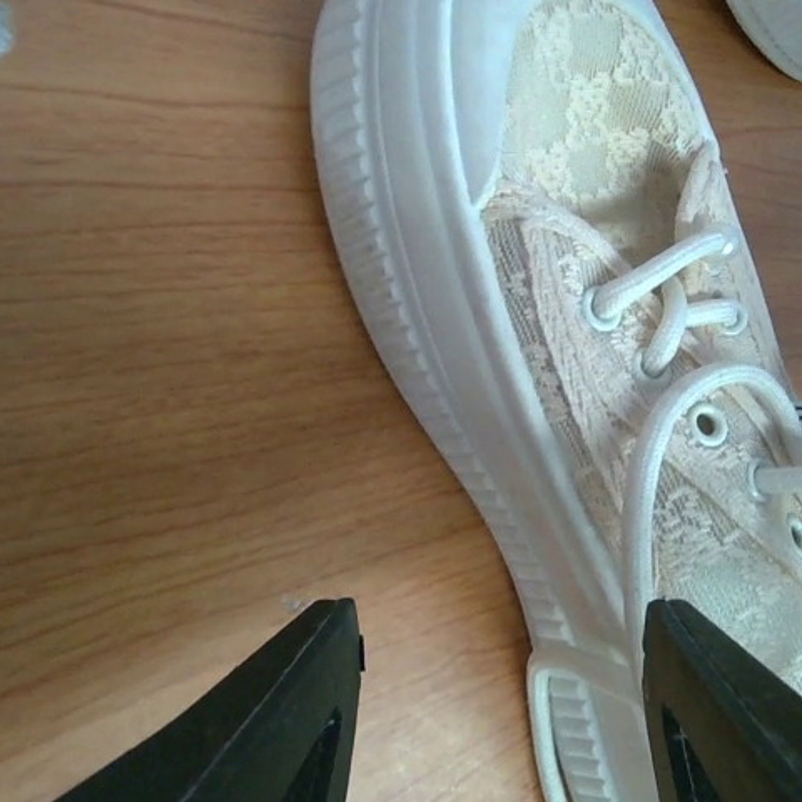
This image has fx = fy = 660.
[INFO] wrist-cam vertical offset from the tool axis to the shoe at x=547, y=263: Up: 4.4 cm
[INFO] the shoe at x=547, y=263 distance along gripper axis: 4.8 cm
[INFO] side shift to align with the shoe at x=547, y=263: Right: 0.8 cm
